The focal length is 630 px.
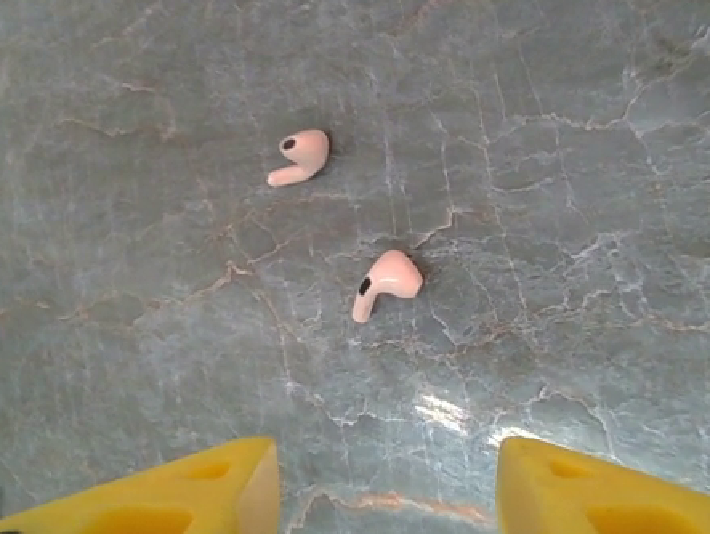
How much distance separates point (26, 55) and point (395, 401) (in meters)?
0.279

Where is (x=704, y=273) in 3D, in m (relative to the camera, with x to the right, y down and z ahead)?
(0.086, 0.002, 0.150)

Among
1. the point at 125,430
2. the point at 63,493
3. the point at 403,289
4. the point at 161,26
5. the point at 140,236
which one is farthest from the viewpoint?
the point at 63,493

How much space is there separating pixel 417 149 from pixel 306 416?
0.367ft

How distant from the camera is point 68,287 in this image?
13.54 inches

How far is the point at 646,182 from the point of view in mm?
155

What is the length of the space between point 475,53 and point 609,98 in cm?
4.2

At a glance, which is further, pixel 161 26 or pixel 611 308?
pixel 161 26

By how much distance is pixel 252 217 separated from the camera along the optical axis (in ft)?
0.812

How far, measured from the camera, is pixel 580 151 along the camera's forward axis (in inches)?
6.47

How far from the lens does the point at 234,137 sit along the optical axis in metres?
0.247

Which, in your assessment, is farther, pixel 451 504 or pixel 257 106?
pixel 257 106

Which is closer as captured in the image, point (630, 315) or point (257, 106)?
point (630, 315)

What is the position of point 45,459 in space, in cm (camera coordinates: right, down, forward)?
(-18.4, 11.4, 38.8)

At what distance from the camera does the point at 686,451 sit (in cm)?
15.9

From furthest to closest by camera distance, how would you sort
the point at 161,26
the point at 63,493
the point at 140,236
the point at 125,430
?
the point at 63,493
the point at 125,430
the point at 140,236
the point at 161,26

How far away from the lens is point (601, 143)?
16.1 centimetres

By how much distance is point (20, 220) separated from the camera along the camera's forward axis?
0.369 meters

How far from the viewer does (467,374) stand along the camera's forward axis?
0.197 meters

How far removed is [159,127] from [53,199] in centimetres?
10.3

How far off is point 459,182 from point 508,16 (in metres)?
0.050

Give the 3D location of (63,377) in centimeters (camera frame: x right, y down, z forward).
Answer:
(-16.3, 6.1, 36.1)

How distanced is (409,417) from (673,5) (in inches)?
5.75
